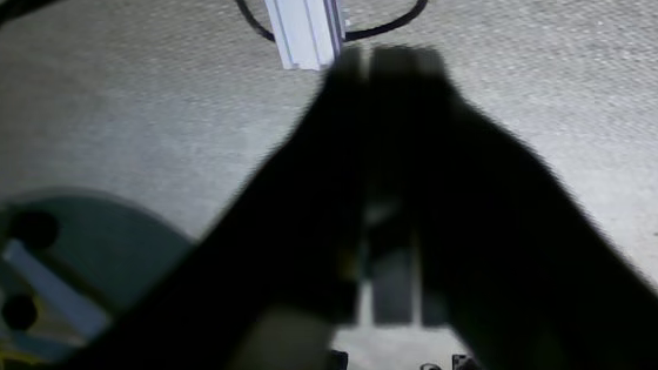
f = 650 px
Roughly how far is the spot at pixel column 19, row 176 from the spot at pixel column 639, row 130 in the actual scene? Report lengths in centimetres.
99.5 centimetres
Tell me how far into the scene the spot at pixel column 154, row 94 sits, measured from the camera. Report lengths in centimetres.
92.6 centimetres
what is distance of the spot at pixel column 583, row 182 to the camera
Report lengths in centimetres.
88.8 centimetres
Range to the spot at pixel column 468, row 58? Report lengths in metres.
0.755 metres
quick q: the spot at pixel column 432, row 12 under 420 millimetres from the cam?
no
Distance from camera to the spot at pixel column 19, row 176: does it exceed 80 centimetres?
yes
